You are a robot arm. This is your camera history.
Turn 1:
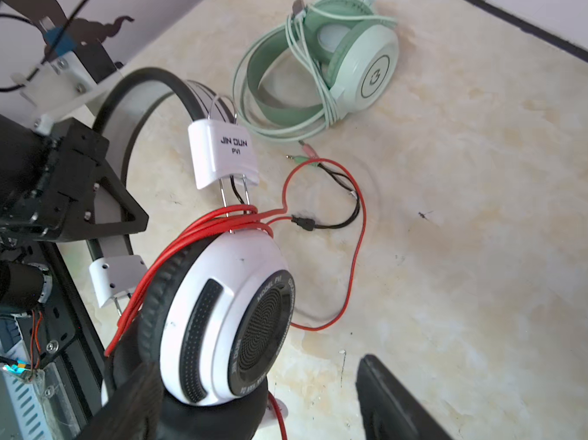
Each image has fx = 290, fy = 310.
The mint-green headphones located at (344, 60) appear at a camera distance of 346 millimeters.
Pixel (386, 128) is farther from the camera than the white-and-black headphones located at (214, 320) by 280 millimeters.
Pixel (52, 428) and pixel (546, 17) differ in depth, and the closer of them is pixel (52, 428).
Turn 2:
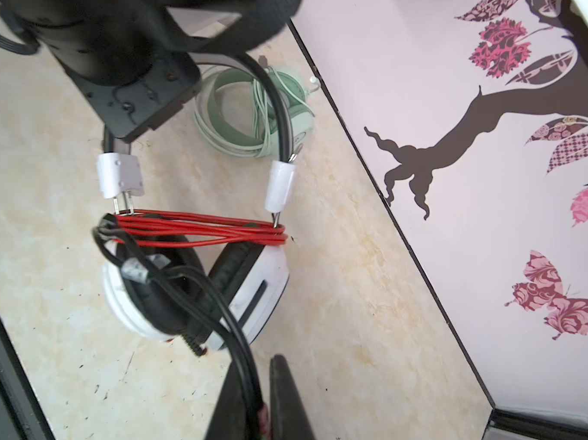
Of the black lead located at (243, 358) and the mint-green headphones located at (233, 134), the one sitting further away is the mint-green headphones.
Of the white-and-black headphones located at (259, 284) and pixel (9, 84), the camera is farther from pixel (9, 84).
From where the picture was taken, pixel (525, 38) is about 515 millimeters away.
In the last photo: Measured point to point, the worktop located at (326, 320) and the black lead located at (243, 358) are 489 millimeters apart.
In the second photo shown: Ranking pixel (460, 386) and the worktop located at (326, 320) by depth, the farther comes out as pixel (460, 386).
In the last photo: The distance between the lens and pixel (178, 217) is 212 millimeters.
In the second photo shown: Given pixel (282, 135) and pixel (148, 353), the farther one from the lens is pixel (148, 353).
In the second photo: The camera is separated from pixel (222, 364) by 423 millimeters.
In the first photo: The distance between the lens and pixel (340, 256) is 372 millimeters.
